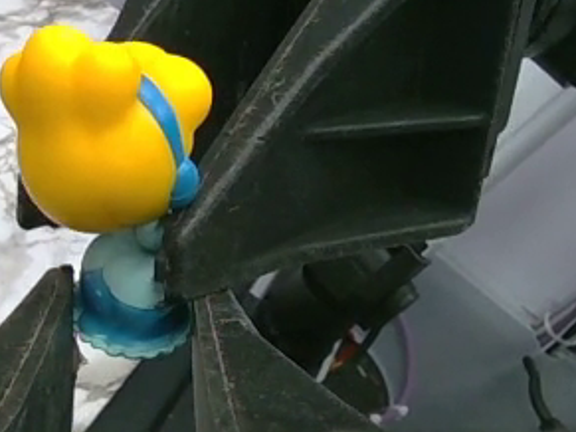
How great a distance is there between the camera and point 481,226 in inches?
34.29

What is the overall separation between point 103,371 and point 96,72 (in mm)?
442

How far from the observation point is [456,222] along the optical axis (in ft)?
0.56

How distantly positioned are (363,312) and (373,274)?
31 millimetres

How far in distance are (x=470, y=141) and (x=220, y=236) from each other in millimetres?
65

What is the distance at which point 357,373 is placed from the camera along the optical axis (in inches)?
26.31

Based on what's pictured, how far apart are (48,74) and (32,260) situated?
18.25 inches

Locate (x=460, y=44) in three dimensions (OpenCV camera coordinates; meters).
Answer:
(0.034, -0.035, 0.163)

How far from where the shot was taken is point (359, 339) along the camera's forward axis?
690mm

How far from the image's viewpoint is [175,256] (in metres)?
0.12

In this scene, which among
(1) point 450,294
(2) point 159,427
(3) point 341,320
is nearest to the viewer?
(2) point 159,427

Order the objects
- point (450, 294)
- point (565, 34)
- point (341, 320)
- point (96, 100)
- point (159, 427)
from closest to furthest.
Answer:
1. point (96, 100)
2. point (565, 34)
3. point (159, 427)
4. point (341, 320)
5. point (450, 294)

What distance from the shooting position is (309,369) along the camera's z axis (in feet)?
2.04

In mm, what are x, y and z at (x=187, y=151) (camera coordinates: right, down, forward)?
(-17, -11, 126)

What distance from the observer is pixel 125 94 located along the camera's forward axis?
0.349 feet

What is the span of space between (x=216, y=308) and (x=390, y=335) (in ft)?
2.06

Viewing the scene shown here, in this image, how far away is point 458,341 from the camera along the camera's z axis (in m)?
0.79

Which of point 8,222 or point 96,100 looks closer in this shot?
point 96,100

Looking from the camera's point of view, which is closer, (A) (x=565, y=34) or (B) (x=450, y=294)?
(A) (x=565, y=34)

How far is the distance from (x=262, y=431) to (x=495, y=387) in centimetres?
73.8

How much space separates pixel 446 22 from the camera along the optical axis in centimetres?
16.3

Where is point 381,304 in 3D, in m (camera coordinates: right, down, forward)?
(0.063, 0.061, 0.561)

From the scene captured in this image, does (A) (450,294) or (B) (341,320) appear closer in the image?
(B) (341,320)
